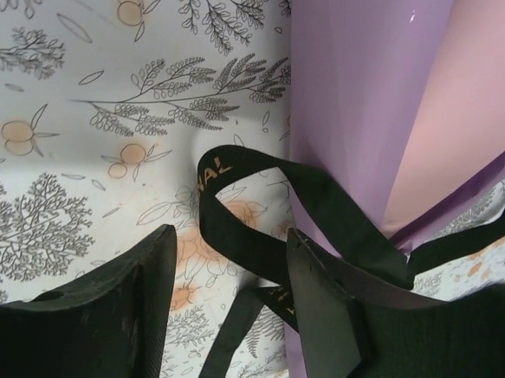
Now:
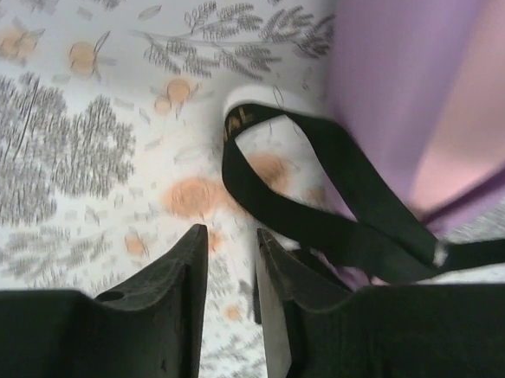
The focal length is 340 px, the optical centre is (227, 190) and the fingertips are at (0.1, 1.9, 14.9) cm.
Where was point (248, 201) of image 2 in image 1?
[225, 245]
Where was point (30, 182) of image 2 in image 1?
out of view
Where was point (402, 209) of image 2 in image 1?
[376, 234]
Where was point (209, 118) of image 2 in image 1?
[169, 175]
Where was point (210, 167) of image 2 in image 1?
[176, 223]
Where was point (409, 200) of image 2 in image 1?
[381, 224]
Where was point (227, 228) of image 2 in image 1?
[200, 278]
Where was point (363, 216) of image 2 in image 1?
[341, 246]
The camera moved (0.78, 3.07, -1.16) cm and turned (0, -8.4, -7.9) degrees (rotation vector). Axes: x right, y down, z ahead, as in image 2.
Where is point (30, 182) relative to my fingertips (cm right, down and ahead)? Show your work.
Same point in image 1: out of view, so can't triangulate
Depth ≈ 18.6 cm
Right of the camera = (x - centre x) × depth / focal length = (30 - 227) × 18.6 / 340 = -10.8 cm
Down from the camera = (y - centre y) × depth / focal length = (182 - 190) × 18.6 / 340 = -0.4 cm
From the fingertips = (right, down, depth) - fingertips = (-10.8, -0.4, 18.6) - (0.1, 1.9, 14.9) = (-10.9, -2.3, 3.7) cm
Between the fingers? no
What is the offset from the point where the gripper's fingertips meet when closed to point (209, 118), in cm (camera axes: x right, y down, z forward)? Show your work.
Same point in image 1: (169, 175)
Lens distortion: small
Without the rotation = (169, 175) rotated by (0, 8.4, 7.9) degrees = (222, 171)
Shift in y = 171 - 118 = 53 px
Pixels from centre = 171 - 190 = -19 px
Depth = (focal length × move down - pixels from centre × move ahead) / shift = (340 × 3.07 - (-19) × (-1.16)) / 53 = (1043.8 - 22.04) / 53 = 1021.76 / 53 = 19.3 cm
Right of the camera = (x - centre x) × depth / focal length = (209 - 227) × 19.3 / 340 = -1.0 cm
Down from the camera = (y - centre y) × depth / focal length = (118 - 190) × 19.3 / 340 = -4.1 cm
From the fingertips = (right, down, depth) - fingertips = (-1.0, -4.1, 19.3) - (0.1, 1.9, 14.9) = (-1.1, -6.0, 4.4) cm
Between the fingers? no
